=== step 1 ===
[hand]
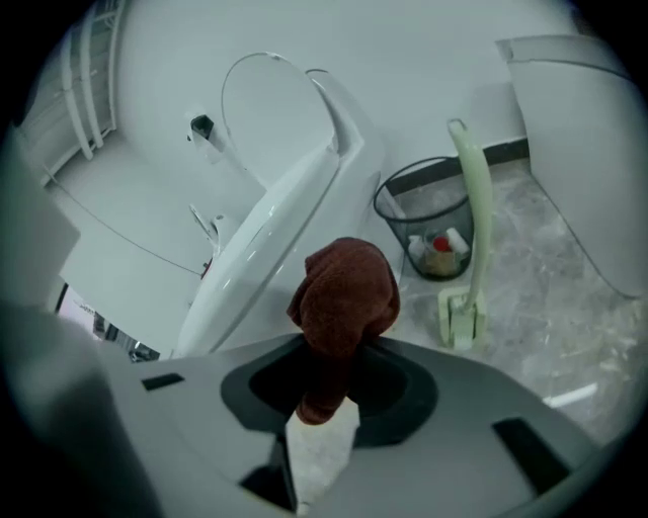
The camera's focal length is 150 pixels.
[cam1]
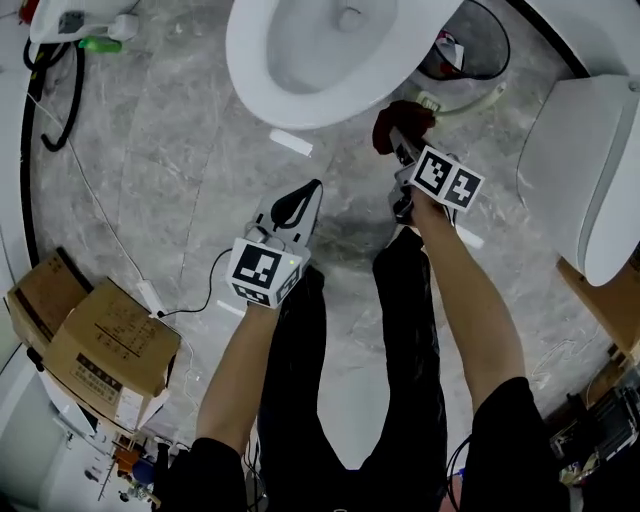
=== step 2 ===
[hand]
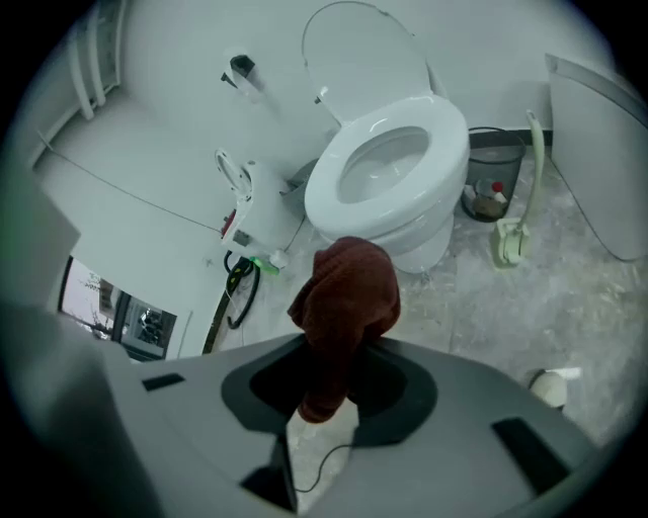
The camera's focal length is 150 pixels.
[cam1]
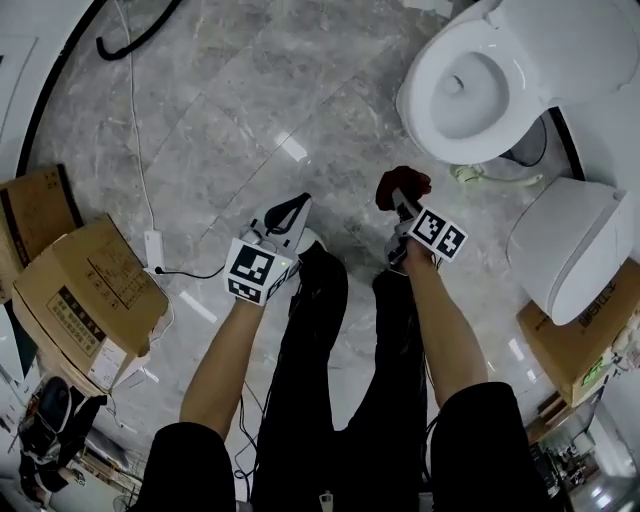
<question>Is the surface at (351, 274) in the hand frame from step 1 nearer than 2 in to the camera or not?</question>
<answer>No</answer>
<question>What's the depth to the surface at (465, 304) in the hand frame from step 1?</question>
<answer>The camera is 9.5 in from the surface at (465, 304) in the hand frame from step 1.</answer>
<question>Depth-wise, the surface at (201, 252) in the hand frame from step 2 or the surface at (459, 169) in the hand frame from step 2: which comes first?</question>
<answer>The nearer one is the surface at (459, 169) in the hand frame from step 2.</answer>
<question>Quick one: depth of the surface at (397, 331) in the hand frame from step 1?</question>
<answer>About 15.8 in.</answer>
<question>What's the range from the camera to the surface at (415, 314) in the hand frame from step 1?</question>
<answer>Around 15.7 in.</answer>
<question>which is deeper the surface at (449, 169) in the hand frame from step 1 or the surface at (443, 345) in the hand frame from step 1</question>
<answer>I think the surface at (449, 169) in the hand frame from step 1.</answer>
